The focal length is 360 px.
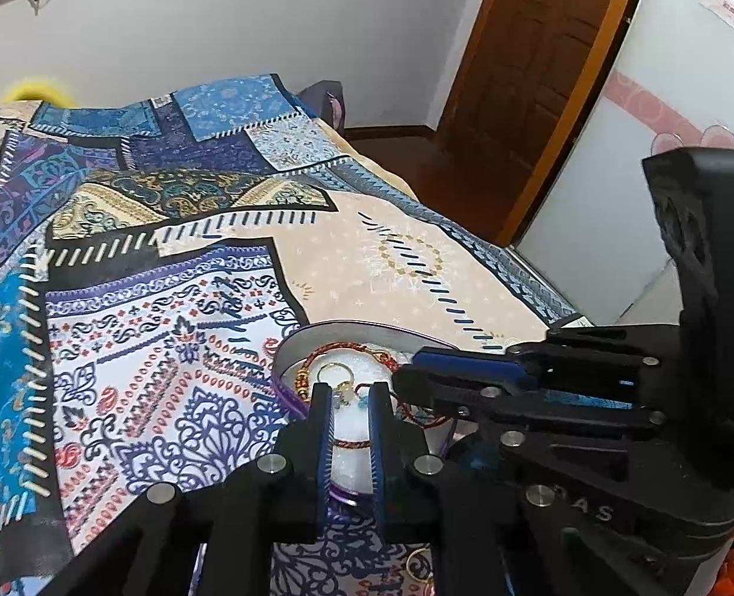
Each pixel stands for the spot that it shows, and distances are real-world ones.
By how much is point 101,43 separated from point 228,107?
800 mm

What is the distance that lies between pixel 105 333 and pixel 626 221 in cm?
122.4

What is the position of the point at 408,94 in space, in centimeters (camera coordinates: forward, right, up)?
(181.8, 24.1, 115.0)

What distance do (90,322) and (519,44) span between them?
6.649 feet

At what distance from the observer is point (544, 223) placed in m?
1.14

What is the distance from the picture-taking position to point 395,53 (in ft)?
5.05

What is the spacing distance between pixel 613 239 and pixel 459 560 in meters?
1.20

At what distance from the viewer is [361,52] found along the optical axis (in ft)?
4.69

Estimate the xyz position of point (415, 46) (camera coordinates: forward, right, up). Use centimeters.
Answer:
(156.6, 26.5, 131.9)

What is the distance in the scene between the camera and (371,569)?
0.431 feet

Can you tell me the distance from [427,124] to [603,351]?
2.28 metres

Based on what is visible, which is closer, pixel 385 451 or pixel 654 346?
pixel 385 451

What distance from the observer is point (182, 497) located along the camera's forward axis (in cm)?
6.1

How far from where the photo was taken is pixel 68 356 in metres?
0.16

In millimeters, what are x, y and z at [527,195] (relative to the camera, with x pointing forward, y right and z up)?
(1116, 547, 350)

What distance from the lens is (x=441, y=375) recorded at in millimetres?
142

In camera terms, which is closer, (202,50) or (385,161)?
(202,50)

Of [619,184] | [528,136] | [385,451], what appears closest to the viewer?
[385,451]

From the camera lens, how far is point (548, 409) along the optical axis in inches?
4.14

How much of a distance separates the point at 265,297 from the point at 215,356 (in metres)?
0.06

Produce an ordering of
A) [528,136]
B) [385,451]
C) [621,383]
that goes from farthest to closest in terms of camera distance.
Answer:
[528,136]
[621,383]
[385,451]

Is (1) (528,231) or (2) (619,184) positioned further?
(1) (528,231)

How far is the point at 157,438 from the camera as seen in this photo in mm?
151
